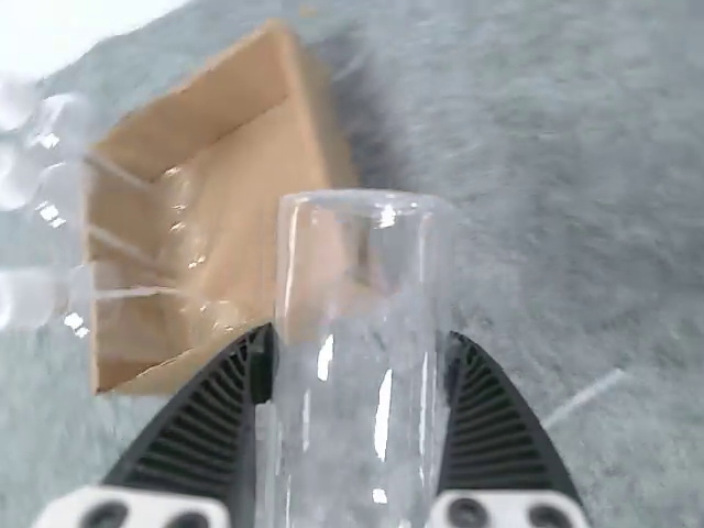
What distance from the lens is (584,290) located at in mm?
210

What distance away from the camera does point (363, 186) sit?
0.884 feet

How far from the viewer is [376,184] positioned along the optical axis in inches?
10.50

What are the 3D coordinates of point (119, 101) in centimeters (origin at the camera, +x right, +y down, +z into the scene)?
(-19.6, -13.1, 40.0)

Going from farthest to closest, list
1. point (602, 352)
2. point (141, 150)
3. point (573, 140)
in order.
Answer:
point (141, 150)
point (573, 140)
point (602, 352)

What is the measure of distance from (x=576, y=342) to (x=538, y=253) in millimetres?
42

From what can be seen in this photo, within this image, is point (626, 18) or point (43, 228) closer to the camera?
point (626, 18)

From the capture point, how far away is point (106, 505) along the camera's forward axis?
73 mm

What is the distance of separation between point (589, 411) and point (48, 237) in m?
0.394

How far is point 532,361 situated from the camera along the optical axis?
211 millimetres

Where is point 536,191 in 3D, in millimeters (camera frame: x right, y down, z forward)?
(80, -34, 229)

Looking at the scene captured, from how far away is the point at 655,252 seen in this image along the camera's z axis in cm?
20.3

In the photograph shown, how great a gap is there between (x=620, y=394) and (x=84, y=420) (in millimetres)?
305

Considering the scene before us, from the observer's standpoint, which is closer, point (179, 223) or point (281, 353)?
point (281, 353)

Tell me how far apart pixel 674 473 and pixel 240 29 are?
366mm

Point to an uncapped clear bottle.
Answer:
(354, 253)

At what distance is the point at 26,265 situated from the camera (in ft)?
1.281

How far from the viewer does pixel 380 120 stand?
278mm
